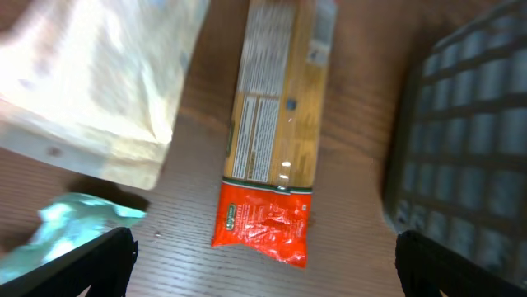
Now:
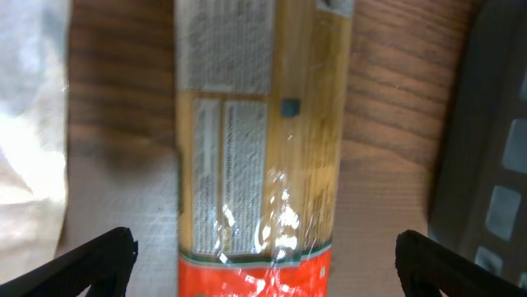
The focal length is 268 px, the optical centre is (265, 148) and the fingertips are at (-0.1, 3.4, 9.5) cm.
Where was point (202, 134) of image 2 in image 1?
[246, 113]
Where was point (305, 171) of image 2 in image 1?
[296, 139]
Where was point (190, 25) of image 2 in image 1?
[248, 63]
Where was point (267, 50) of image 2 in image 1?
[282, 76]
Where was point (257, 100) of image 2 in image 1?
[274, 99]
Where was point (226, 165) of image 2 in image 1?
[256, 130]
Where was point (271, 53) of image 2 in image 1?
[284, 78]
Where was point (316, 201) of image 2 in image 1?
[302, 159]
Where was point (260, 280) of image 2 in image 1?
[266, 198]
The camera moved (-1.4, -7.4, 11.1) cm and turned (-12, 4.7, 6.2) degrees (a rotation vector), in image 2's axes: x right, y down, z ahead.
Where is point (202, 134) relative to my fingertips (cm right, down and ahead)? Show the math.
Match in image 1: (246, 113)
Lens distortion: small
Corrected for the turn = (246, 113) rotated by (12, -4.7, -6.2) degrees = (215, 57)
Shift in y = 57 - 134 = -77 px
Pixels from centre = 57 - 148 = -91 px
Depth = (focal length * move down - pixels from centre * move ahead) / shift = (268 * (-7.4) - (-91) * 11.1) / (-77) = (-1983.2 - (-1010.1)) / (-77) = -973.1 / (-77) = 12.6 cm
Right of the camera = (x - centre x) * depth / focal length = (202 - 265) * 12.6 / 268 = -3.0 cm
Down from the camera = (y - centre y) * depth / focal length = (134 - 148) * 12.6 / 268 = -0.7 cm
Offset = (right, down, depth) - fingertips = (-3.0, -0.7, 12.6) - (-0.1, 3.4, 9.5) = (-2.9, -4.1, 3.1) cm
Would closing now pinch that exact spot? no
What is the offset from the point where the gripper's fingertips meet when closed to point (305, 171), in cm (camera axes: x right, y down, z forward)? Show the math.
Match in image 1: (296, 139)
Lens distortion: small
Corrected for the turn = (296, 139) rotated by (12, -4.7, -6.2) degrees = (270, 80)
Shift in y = 80 - 171 = -91 px
Pixels from centre = 80 - 148 = -68 px
Depth = (focal length * move down - pixels from centre * move ahead) / shift = (268 * (-7.4) - (-68) * 11.1) / (-91) = (-1983.2 - (-754.8)) / (-91) = -1228.4 / (-91) = 13.5 cm
Right of the camera = (x - centre x) * depth / focal length = (305 - 265) * 13.5 / 268 = 2.0 cm
Down from the camera = (y - centre y) * depth / focal length = (171 - 148) * 13.5 / 268 = 1.2 cm
Offset = (right, down, depth) - fingertips = (2.0, 1.2, 13.5) - (-0.1, 3.4, 9.5) = (2.1, -2.2, 4.0) cm
Would closing now pinch that exact spot? no
